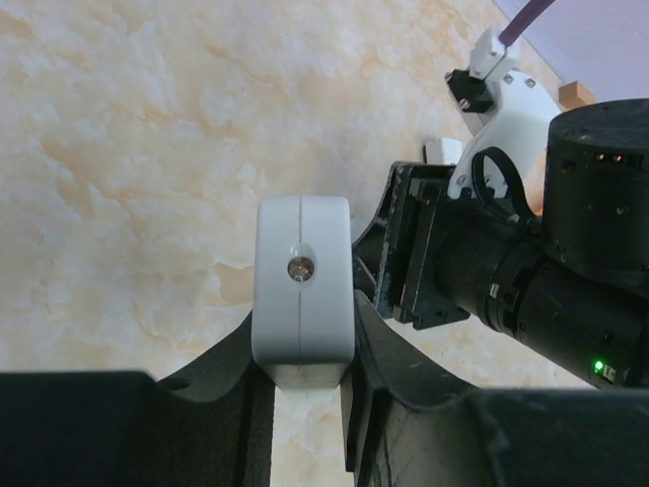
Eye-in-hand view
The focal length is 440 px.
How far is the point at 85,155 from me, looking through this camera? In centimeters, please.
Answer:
25.7 cm
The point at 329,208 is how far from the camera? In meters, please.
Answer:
0.099 m
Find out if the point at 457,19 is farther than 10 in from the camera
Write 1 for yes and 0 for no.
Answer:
1
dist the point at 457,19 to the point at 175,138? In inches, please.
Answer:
14.8 in
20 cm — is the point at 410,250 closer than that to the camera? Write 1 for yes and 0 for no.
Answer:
0
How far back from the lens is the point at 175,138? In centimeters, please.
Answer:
29.0 cm
